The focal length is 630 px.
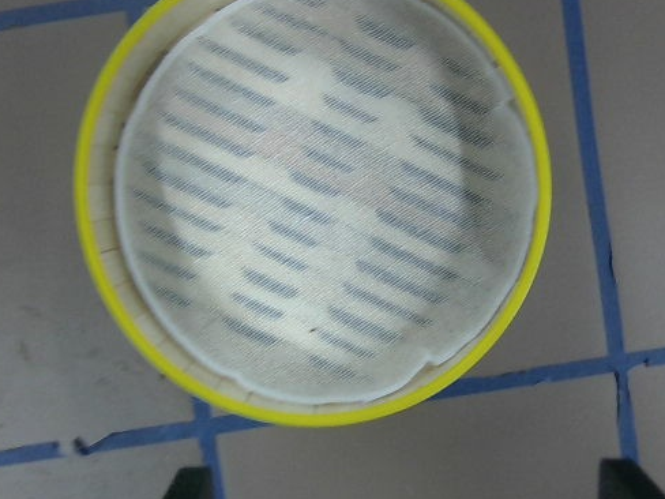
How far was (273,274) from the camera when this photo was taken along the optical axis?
1.147 feet

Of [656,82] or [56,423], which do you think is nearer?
[656,82]

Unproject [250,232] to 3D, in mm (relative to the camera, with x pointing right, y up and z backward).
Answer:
(-45, 9, -347)

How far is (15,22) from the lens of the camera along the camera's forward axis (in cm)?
34.8

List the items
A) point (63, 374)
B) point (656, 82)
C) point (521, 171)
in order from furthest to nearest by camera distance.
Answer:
point (63, 374)
point (656, 82)
point (521, 171)

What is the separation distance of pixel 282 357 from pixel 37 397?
143mm

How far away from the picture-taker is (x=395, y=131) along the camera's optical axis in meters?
0.333

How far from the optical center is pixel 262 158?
0.343m

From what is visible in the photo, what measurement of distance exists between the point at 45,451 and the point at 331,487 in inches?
6.51

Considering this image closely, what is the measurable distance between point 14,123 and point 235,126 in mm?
124

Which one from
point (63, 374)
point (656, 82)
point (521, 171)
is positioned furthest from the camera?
point (63, 374)

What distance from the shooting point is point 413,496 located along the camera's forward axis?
14.42 inches

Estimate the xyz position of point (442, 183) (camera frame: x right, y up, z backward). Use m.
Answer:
(0.059, 0.035, -0.334)

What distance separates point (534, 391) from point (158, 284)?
21.9 cm

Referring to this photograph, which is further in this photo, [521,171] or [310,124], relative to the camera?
[310,124]

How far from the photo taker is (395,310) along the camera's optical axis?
34.5 centimetres

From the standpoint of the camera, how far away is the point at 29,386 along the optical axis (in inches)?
14.42

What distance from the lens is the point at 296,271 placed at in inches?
13.74

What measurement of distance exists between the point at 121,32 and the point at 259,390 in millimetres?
211

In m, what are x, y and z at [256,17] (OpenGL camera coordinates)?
(-0.039, 0.121, -0.327)

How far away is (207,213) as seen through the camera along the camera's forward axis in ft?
1.127

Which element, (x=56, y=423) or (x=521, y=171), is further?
(x=56, y=423)

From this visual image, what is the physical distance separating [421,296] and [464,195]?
60 mm
